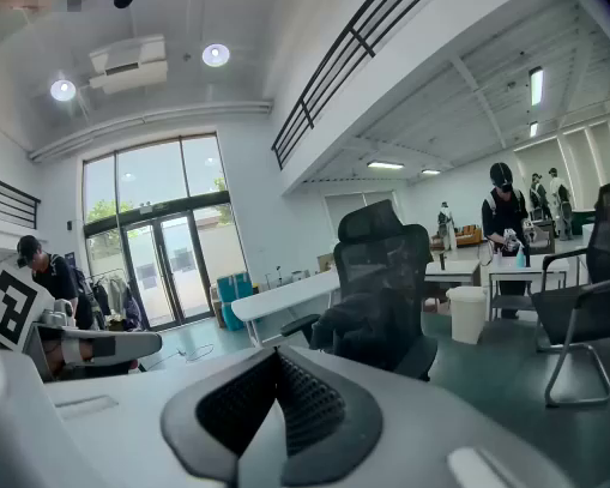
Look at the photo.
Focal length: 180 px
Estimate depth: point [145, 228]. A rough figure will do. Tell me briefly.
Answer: Approximately 11ft.
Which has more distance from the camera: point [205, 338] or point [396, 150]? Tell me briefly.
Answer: I think point [396, 150].
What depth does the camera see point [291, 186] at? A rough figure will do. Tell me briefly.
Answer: Close to 14ft.
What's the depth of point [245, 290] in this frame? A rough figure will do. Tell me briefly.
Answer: It's roughly 9ft from the lens.
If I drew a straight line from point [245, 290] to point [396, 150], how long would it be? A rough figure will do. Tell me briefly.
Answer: Straight line: 14ft.
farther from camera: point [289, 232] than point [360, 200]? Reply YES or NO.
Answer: NO
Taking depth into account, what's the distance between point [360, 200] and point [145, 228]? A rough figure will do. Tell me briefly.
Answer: About 20ft apart.
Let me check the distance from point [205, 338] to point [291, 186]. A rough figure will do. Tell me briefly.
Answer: They're about 12ft apart.
